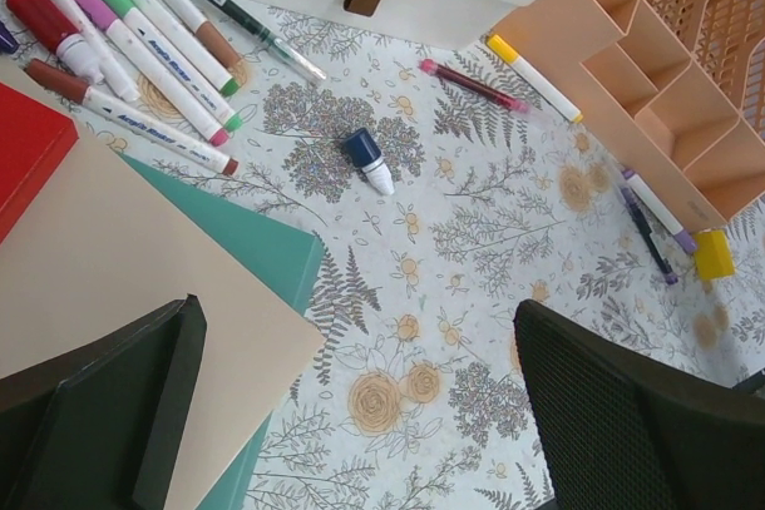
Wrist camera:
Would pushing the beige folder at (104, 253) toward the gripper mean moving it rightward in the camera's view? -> yes
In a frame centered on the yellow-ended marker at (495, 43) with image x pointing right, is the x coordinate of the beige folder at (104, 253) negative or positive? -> negative
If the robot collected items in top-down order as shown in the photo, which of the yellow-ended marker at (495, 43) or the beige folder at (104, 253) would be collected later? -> the beige folder
